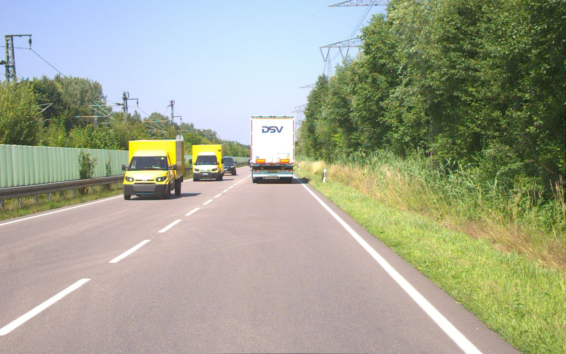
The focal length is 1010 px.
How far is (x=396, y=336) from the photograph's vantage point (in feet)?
28.7

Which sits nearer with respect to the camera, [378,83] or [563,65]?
[563,65]

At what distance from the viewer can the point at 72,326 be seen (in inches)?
361

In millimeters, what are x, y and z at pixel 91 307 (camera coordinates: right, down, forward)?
(-1937, 1360, 10324)

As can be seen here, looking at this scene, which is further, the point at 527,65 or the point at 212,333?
the point at 527,65

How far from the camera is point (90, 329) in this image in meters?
8.81

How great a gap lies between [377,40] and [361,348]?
4281cm

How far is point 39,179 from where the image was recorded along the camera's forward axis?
31.3m

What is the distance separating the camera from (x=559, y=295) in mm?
10656

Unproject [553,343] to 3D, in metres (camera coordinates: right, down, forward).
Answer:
(2.10, 1.30, 7.78)

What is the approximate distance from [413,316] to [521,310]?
1010 millimetres

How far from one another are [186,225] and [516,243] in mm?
8306

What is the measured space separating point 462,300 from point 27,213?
18.1m

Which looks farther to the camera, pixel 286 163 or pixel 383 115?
pixel 286 163

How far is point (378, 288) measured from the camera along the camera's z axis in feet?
38.9

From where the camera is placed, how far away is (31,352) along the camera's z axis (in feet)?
26.3

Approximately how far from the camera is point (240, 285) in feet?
39.3

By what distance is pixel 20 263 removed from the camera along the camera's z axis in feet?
47.8

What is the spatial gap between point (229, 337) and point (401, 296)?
10.4 ft

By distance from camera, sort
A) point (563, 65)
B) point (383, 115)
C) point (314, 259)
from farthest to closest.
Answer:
1. point (383, 115)
2. point (563, 65)
3. point (314, 259)

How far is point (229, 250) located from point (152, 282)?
3967 mm

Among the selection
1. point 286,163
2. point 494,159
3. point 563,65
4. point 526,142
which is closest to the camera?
point 563,65

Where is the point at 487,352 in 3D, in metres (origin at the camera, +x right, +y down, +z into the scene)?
(1.64, 1.41, 8.04)
